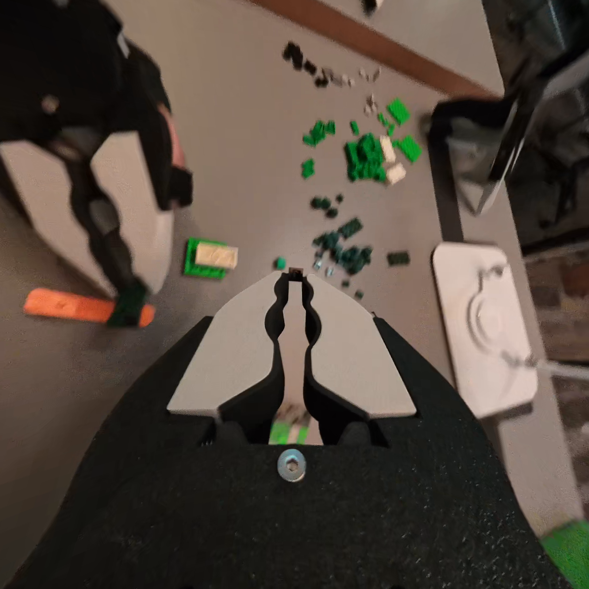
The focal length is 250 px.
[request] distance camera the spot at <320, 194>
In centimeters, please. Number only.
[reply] 28.2
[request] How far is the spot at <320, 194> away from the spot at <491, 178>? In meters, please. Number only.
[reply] 0.258
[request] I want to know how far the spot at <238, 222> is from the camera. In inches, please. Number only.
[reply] 9.4
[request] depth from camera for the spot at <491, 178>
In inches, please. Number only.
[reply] 13.6
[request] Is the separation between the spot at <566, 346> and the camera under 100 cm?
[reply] no
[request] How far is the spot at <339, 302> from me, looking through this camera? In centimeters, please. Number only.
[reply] 10.3
